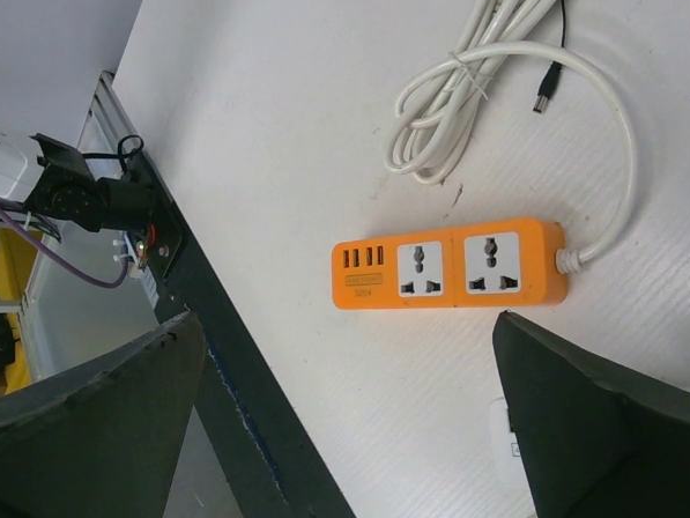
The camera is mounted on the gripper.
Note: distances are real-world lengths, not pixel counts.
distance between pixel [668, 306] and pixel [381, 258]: 6.6 inches
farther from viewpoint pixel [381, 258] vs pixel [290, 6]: Pixel [290, 6]
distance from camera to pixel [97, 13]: 29.6 inches
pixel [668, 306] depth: 9.7 inches
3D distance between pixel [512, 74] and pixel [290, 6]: 9.9 inches
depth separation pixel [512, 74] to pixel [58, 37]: 16.9 inches
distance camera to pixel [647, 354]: 9.9 inches
